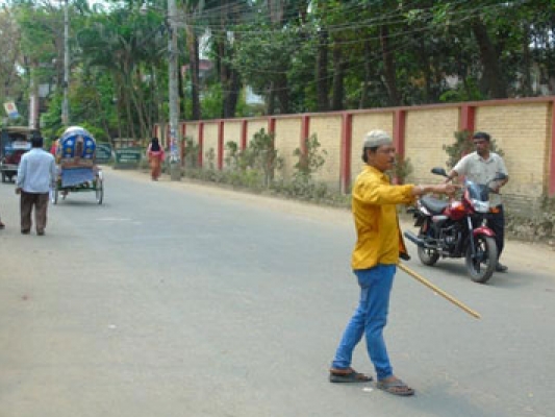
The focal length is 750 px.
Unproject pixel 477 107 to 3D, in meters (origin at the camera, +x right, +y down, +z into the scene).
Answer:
(4.57, -2.29, 17.03)

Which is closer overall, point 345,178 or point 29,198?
point 29,198

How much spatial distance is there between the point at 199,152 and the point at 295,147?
33.7 ft

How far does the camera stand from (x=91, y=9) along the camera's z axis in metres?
44.1

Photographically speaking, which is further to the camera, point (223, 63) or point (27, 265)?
point (223, 63)

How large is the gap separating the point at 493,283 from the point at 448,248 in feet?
2.85

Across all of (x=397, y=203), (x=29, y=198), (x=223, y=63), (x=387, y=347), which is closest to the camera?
(x=397, y=203)

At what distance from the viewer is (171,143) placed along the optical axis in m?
31.3

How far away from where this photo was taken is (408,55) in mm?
31068

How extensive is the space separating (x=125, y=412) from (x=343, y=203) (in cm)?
1539

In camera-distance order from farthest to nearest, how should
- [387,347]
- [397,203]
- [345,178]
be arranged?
[345,178] > [387,347] > [397,203]

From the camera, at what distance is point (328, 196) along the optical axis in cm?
2091

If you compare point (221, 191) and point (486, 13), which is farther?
point (221, 191)

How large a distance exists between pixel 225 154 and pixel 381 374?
27.4 m

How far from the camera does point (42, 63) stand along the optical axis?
2409 inches

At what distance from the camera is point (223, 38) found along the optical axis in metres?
38.0

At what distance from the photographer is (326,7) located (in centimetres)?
2692

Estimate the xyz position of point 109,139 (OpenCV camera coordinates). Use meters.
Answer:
(-10.89, -4.50, 48.65)

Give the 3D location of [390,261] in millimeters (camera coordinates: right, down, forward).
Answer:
(769, 356, 5053)

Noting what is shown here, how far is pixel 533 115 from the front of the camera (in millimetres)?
15319

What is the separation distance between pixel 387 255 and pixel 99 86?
160 ft

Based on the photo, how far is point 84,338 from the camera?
6.42m

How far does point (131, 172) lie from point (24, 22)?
72.2 feet
